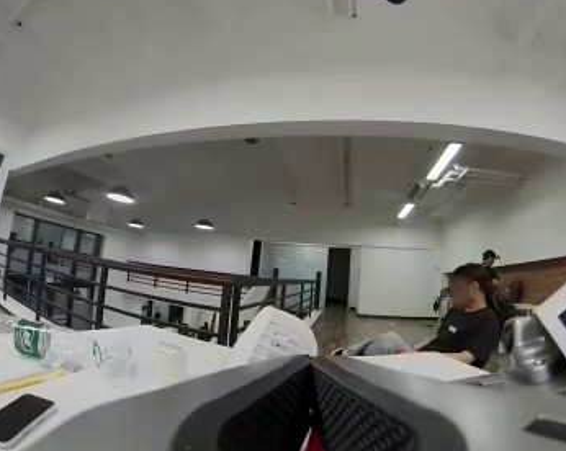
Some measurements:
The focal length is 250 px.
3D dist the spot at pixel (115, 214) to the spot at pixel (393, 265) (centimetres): 745
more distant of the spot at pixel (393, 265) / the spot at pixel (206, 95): spot at pixel (393, 265)
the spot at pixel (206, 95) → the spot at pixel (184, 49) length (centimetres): 84
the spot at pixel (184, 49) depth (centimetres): 220
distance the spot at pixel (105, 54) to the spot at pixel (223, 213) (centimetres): 415
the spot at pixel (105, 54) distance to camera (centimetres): 258
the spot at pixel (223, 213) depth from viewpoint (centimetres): 609
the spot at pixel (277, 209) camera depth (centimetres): 614
